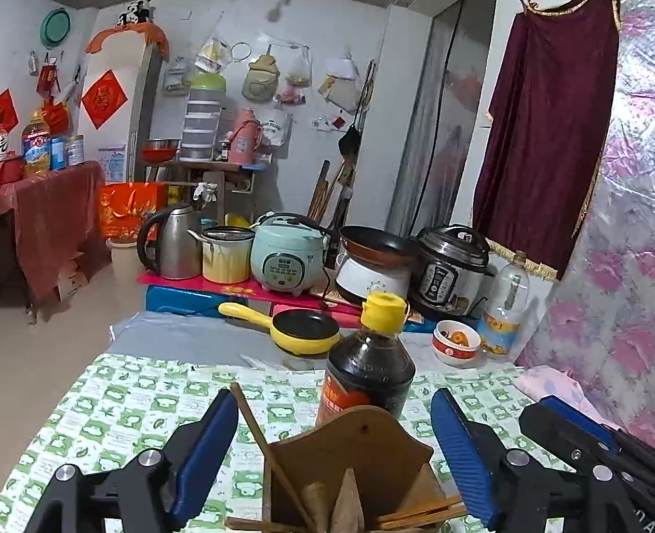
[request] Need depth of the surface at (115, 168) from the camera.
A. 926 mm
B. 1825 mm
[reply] B
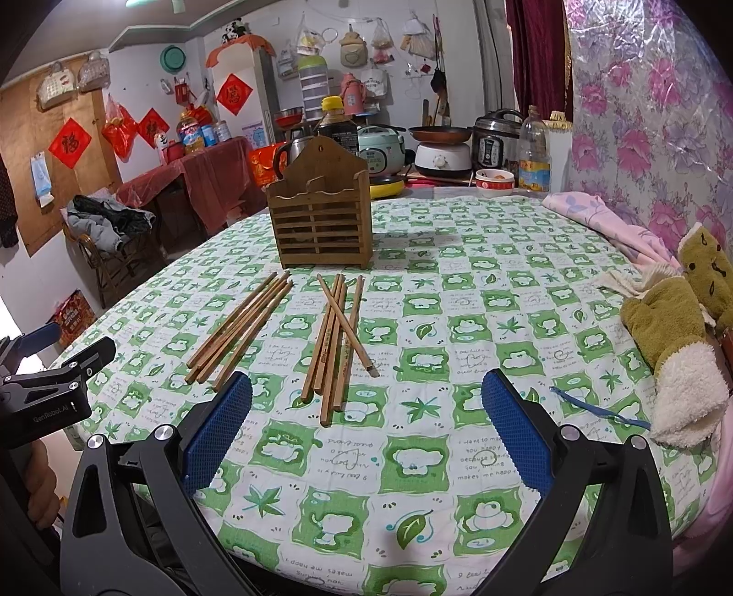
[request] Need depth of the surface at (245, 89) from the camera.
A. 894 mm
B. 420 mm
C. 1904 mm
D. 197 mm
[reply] C
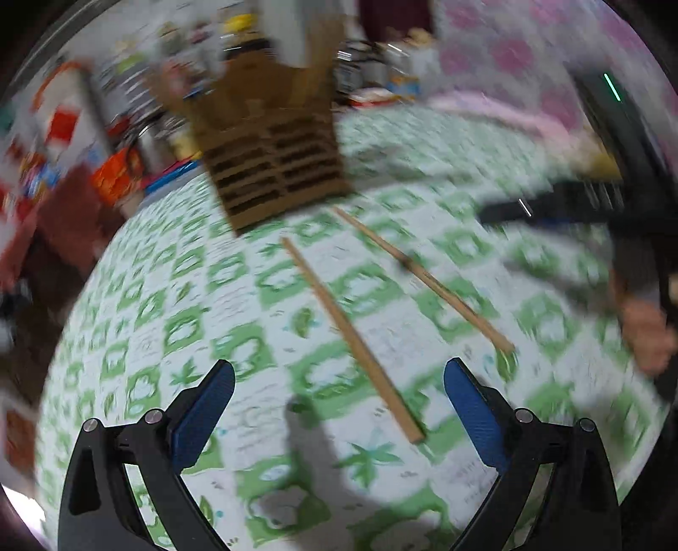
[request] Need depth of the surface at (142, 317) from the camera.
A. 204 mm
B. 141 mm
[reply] A
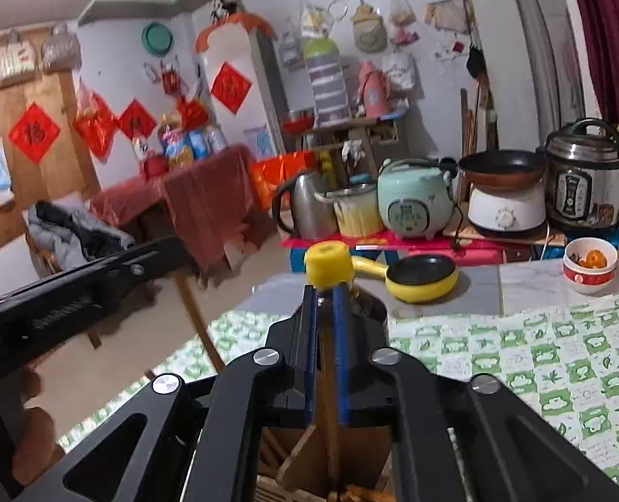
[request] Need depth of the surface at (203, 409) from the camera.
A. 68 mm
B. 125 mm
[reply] A
